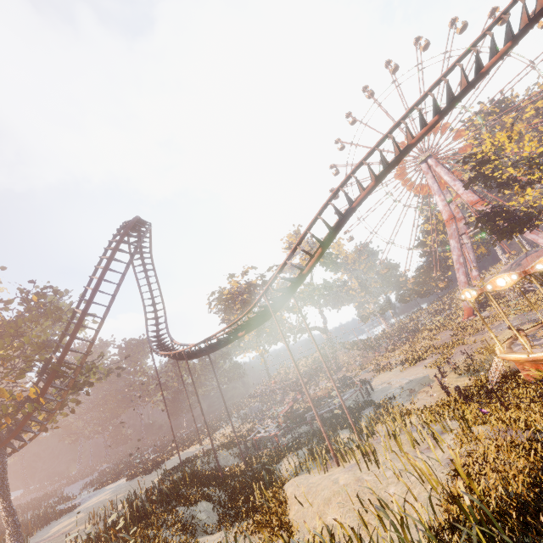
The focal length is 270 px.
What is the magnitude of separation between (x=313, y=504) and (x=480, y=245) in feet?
202

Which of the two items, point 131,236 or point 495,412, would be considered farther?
point 131,236

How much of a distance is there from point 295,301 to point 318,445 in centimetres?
847

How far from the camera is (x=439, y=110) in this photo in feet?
46.0

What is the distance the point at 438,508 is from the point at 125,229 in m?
24.5

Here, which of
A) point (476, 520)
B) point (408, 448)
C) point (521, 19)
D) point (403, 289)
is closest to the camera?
point (476, 520)

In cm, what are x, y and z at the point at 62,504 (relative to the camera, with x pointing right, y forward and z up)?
(-2763, 3588, -3077)

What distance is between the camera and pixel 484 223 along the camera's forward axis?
31.4 meters

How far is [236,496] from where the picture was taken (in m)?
15.7

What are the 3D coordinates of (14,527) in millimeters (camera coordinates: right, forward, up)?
(-17208, 18203, -17151)

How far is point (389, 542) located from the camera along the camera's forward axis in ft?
15.5

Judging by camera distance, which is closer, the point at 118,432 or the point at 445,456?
the point at 445,456

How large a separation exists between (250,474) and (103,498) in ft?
65.0

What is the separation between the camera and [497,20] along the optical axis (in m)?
13.0

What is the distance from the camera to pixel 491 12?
40.6 meters

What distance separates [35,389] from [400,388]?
27.1 metres

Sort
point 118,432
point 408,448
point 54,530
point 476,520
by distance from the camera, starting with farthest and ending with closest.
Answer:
point 118,432 → point 54,530 → point 408,448 → point 476,520

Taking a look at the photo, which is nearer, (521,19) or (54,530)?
(521,19)

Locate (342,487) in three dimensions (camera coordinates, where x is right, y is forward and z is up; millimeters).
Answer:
(2717, 10414, -8282)

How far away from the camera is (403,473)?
31.3ft

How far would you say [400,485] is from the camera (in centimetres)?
903

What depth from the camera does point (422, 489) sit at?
826 cm

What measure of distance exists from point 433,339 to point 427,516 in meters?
33.6
